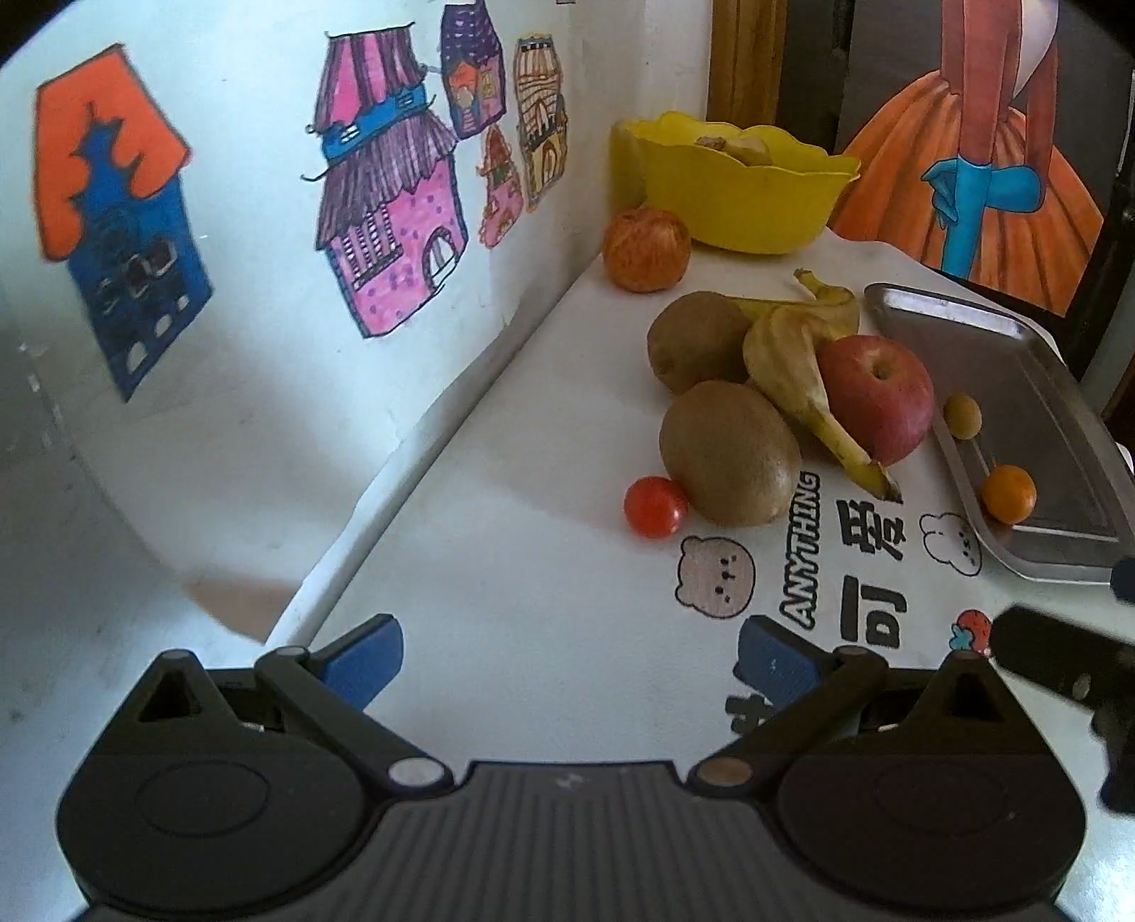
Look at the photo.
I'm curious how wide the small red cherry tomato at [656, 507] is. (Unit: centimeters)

2.4

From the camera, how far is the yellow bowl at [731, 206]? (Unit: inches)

13.7

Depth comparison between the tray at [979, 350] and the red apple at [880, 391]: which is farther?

tray

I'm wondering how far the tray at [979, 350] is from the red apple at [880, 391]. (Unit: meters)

0.247

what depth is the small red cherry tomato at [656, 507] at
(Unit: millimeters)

199

